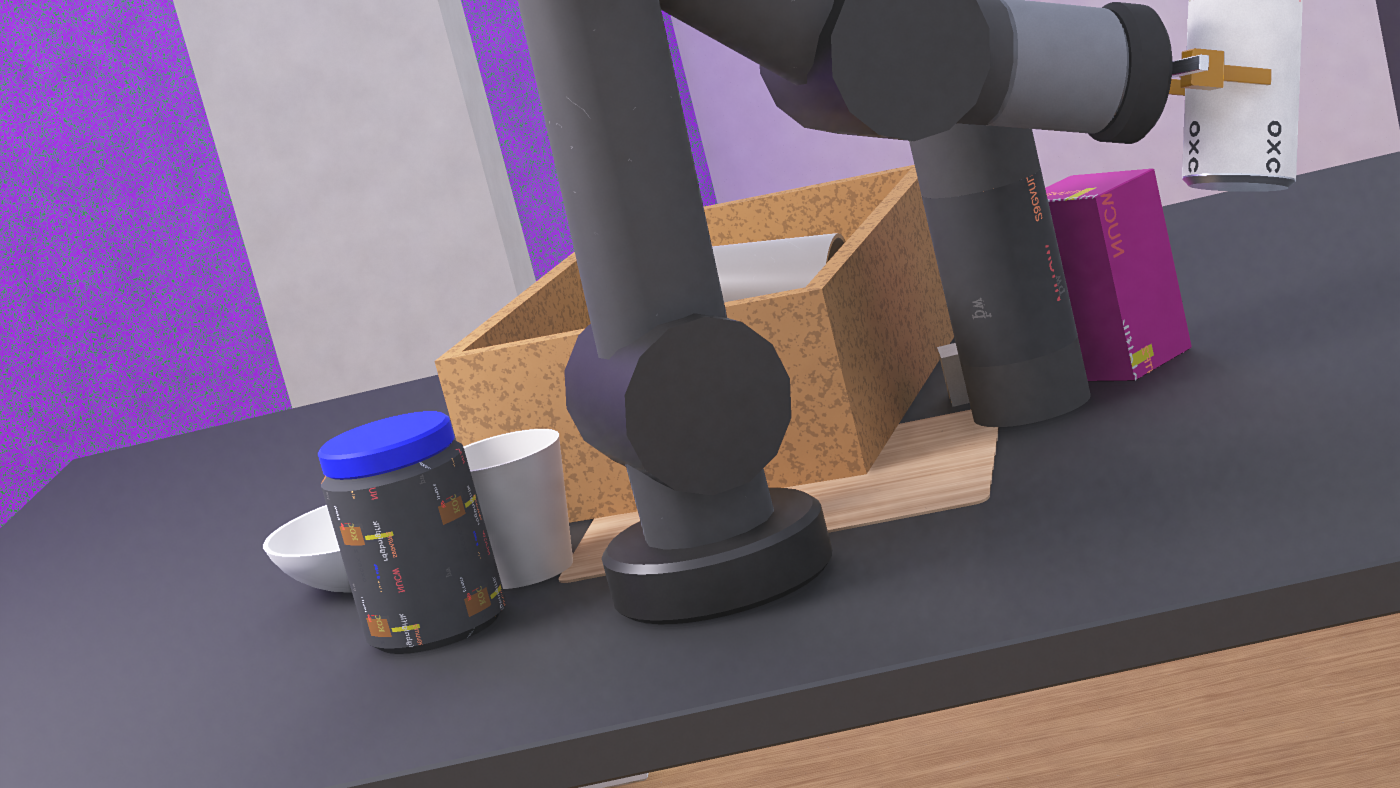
Say how far the cup @ (523, 504) is from the box @ (1119, 272). In metres, please. Answer in JSON.
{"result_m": 0.41}
Pixel (942, 323) vs the cup @ (523, 504): is the first one nearer the camera? Answer in JSON.
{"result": false}
Determine whether the box @ (1119, 272) is positioned at a distance of less than 4 meters from the camera. Answer in JSON.
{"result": true}
In three-dimensional space, how far apart are pixel (811, 558) and the jar @ (411, 533)? In metres, please. Answer in JSON.
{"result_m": 0.23}
What's the z-distance of pixel (594, 73) from the camera? In metres, please. Answer in JSON.
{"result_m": 1.38}
